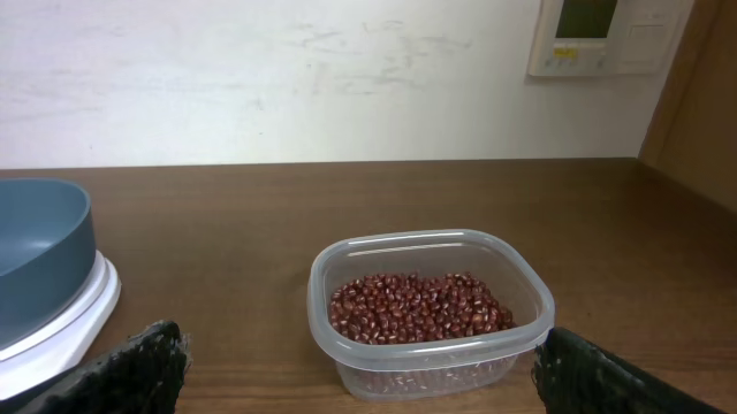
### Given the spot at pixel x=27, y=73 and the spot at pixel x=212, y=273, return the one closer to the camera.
spot at pixel x=212, y=273

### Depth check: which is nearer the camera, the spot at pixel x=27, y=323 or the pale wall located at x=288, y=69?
spot at pixel x=27, y=323

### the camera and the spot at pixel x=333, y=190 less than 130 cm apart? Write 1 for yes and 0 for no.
1

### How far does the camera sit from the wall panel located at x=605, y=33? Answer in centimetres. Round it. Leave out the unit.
55

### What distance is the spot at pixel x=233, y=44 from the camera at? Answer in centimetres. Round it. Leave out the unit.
52

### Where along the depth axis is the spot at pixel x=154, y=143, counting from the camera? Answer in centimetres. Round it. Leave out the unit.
58

